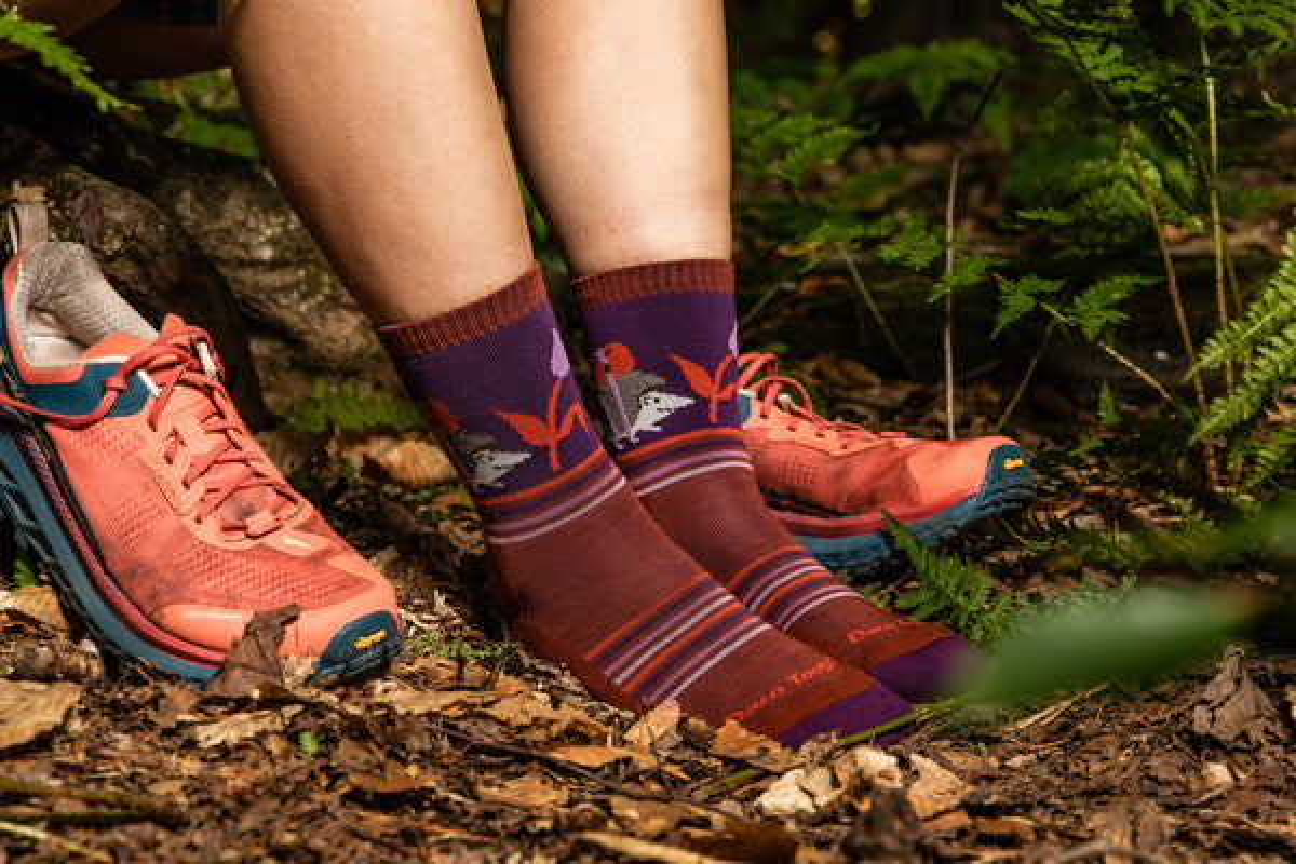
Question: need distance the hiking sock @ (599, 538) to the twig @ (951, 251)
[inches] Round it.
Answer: Close to 15in.

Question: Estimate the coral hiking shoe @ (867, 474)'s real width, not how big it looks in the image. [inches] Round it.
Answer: Just about 3in.

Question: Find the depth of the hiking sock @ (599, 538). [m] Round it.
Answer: 0.76m, roughly.

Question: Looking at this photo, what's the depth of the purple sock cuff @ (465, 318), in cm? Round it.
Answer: The depth is 72cm.

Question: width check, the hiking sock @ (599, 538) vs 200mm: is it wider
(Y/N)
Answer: N

